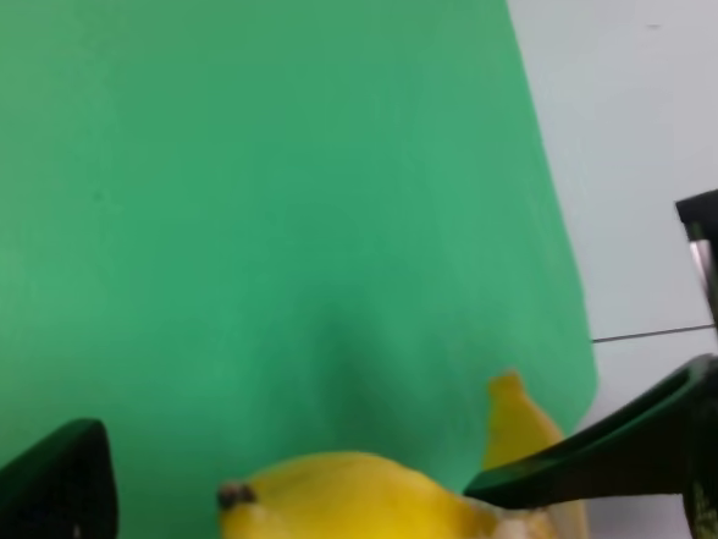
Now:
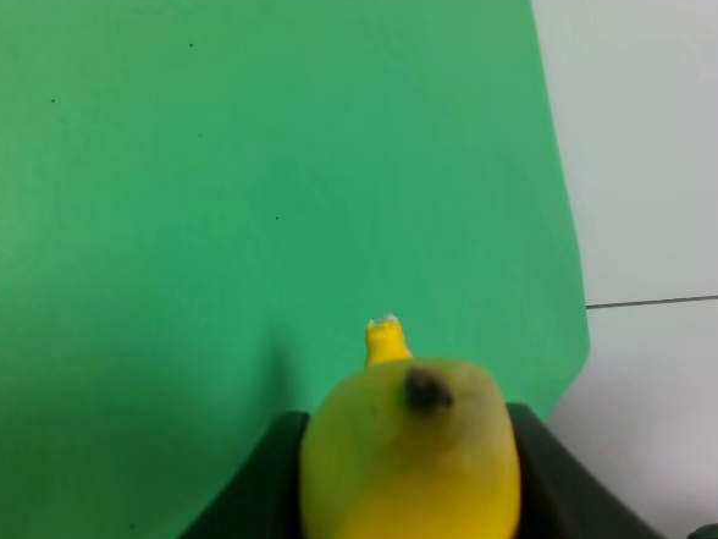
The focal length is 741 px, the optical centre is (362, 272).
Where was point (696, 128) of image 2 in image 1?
[695, 165]
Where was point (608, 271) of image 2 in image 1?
[620, 305]
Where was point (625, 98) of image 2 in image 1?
[625, 140]
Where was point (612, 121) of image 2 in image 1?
[614, 162]
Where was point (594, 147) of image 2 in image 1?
[598, 187]
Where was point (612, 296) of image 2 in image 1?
[625, 328]
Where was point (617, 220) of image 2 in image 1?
[625, 255]
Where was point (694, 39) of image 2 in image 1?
[687, 82]
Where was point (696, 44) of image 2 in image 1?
[690, 87]
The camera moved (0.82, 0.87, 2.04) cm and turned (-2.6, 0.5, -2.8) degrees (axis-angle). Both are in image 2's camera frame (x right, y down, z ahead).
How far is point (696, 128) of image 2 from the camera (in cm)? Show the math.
Match in image 1: (695, 165)
Lens distortion: small
With the camera's turn undone = (695, 165) rotated by (2.6, -0.5, 2.8) degrees = (695, 147)
Shift in y = 147 - 128 = 19 px
Pixels from centre = 147 - 272 = -125 px
Depth = (focal length * move down - pixels from centre * move ahead) / shift = (741 * 0.87 - (-125) * 2.04) / 19 = (644.67 - (-255)) / 19 = 899.67 / 19 = 47.4 cm
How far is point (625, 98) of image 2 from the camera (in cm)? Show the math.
Match in image 1: (625, 140)
Lens distortion: small
With the camera's turn undone = (625, 140) rotated by (2.6, -0.5, 2.8) degrees = (627, 118)
Shift in y = 118 - 98 = 20 px
Pixels from centre = 118 - 272 = -154 px
Depth = (focal length * move down - pixels from centre * move ahead) / shift = (741 * 0.87 - (-154) * 2.04) / 20 = (644.67 - (-314.16)) / 20 = 958.83 / 20 = 47.9 cm
